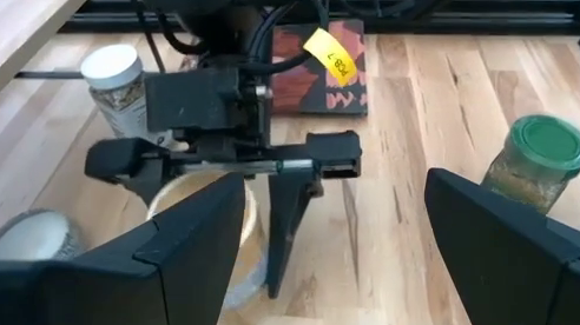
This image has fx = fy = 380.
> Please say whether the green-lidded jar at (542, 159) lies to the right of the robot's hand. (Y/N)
Y
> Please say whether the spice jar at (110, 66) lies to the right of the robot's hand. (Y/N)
N
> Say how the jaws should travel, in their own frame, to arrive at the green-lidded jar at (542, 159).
right 12.8 cm / down 3.9 cm / forward 10.3 cm
